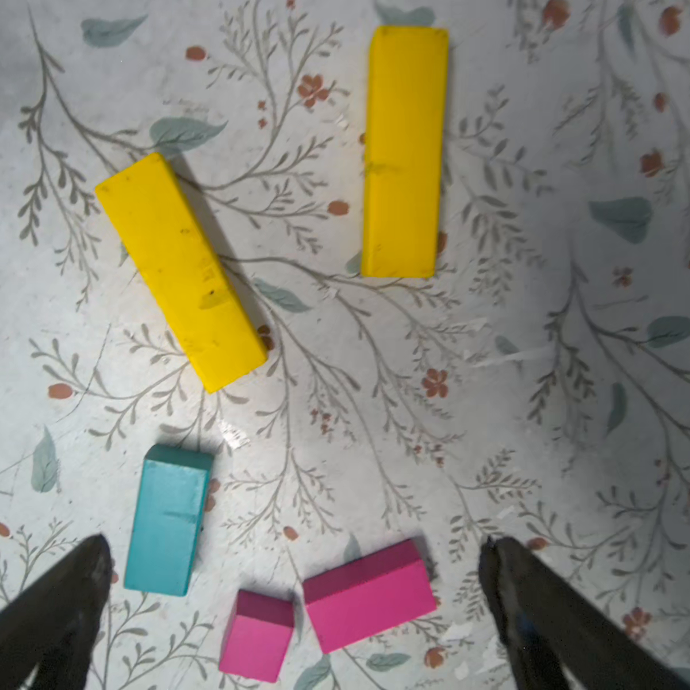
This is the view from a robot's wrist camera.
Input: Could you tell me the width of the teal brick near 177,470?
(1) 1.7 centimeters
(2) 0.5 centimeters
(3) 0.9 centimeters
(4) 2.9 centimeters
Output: (4) 2.9 centimeters
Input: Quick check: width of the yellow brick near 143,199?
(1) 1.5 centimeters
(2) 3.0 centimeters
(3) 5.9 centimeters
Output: (2) 3.0 centimeters
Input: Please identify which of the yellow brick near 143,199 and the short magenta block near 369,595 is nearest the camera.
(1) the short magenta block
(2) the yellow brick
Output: (2) the yellow brick
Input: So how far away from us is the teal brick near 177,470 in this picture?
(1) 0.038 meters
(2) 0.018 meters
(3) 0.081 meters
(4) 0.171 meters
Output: (4) 0.171 meters
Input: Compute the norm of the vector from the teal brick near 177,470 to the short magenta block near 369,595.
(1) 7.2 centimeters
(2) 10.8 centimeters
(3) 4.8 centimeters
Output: (2) 10.8 centimeters
